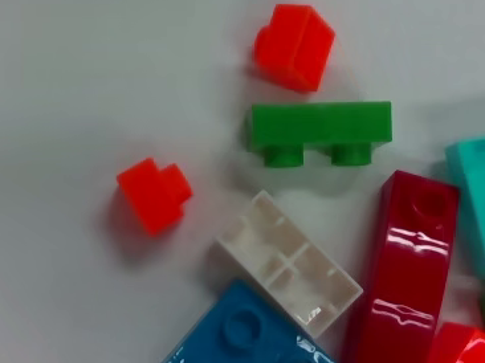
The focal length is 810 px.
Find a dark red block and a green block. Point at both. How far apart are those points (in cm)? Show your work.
Dark red block: pixel (395, 317), depth ≈ 18.0 cm
Green block: pixel (345, 131), depth ≈ 18.2 cm
Difference in the image plane ≈ 4.3 cm
Depth difference = 18.2 − 18.0 = 0.2 cm
Straight-line distance = √(difference in the image plane² + depth difference²) = √(4.3² + 0.2²) = 4.3 cm
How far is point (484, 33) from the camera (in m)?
0.20
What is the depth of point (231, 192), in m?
0.20
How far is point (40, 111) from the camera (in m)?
0.20
